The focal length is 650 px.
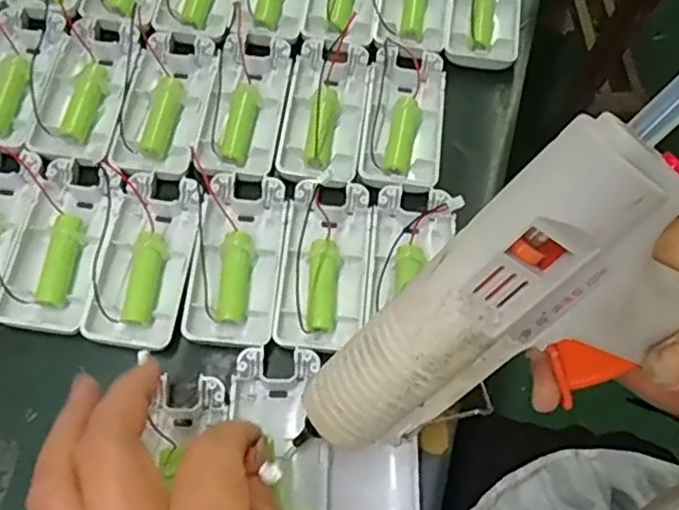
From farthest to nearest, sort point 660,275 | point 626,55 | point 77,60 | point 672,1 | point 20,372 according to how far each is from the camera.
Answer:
point 672,1
point 626,55
point 77,60
point 20,372
point 660,275

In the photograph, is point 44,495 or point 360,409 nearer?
point 44,495

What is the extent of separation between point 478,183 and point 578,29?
911mm

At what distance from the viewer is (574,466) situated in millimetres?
393

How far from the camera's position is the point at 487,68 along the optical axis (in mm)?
396

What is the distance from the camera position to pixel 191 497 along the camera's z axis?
21.1 centimetres

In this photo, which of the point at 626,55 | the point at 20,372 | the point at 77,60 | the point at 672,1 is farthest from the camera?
the point at 672,1

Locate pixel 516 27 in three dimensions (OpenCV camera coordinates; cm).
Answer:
(11.0, -14.1, 40.1)

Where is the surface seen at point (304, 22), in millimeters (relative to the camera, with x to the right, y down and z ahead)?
(-22, -143, 398)

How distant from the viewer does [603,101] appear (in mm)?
1118

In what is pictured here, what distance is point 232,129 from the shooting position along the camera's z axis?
0.366 metres

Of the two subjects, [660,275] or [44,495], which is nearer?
[44,495]

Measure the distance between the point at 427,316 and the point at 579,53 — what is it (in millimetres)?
1019

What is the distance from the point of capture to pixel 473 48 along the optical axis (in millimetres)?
397

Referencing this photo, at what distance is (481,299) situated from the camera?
9.35 inches

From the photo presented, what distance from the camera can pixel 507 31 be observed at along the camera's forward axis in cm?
40.2

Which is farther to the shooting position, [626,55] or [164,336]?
[626,55]

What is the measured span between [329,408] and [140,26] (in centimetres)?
26.0

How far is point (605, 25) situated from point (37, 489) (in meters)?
1.131

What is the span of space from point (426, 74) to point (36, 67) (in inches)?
9.06

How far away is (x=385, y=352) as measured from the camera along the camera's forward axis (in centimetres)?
25.4

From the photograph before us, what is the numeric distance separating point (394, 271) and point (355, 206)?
0.138ft

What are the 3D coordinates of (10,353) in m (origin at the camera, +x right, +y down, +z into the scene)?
(-0.166, 0.050, 0.326)
